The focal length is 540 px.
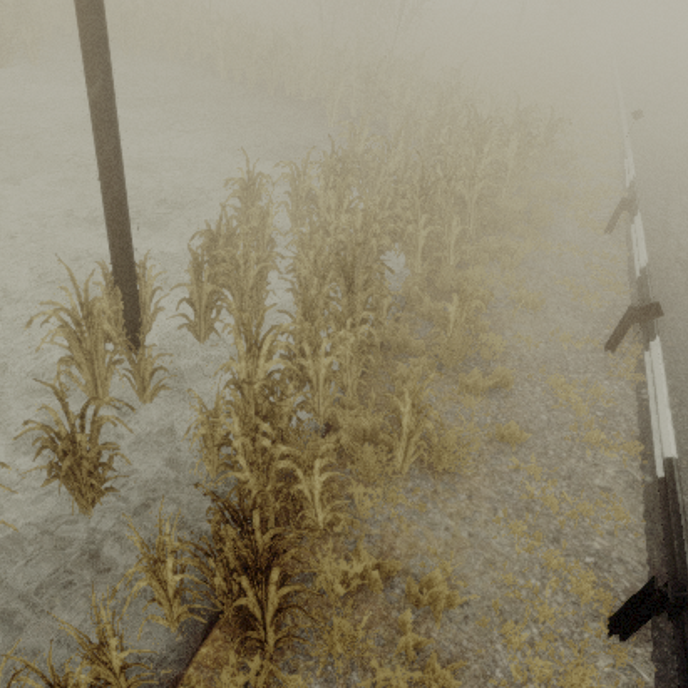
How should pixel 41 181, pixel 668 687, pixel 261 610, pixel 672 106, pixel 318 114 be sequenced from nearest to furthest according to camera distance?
pixel 261 610
pixel 668 687
pixel 41 181
pixel 318 114
pixel 672 106

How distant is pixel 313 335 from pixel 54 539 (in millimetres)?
3436

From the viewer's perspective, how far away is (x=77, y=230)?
9.89 m

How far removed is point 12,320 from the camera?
7.68 meters

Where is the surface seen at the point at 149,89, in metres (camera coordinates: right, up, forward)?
(-6.13, 7.97, 16.86)

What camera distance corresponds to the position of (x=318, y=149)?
15.0 m

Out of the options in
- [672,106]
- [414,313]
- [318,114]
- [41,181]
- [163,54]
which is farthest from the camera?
[672,106]

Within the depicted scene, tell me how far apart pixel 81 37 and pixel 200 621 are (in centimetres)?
562

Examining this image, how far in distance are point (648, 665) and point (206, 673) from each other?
3.97 m

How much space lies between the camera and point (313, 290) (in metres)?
7.71

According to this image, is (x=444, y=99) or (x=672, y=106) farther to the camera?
(x=672, y=106)

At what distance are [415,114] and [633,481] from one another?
12.0 metres

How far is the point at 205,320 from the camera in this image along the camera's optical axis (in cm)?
760

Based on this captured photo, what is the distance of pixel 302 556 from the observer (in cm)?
528

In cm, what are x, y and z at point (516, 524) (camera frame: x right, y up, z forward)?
(186, -196, 582)

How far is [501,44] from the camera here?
3218 centimetres

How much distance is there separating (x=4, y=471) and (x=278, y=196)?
842 centimetres

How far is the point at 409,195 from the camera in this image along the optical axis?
9948mm

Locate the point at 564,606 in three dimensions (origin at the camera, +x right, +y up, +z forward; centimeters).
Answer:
(216, -259, 528)

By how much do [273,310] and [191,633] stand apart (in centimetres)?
524

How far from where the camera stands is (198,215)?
36.2 feet

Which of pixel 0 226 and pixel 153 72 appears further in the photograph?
pixel 153 72

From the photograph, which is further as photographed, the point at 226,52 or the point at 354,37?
the point at 354,37
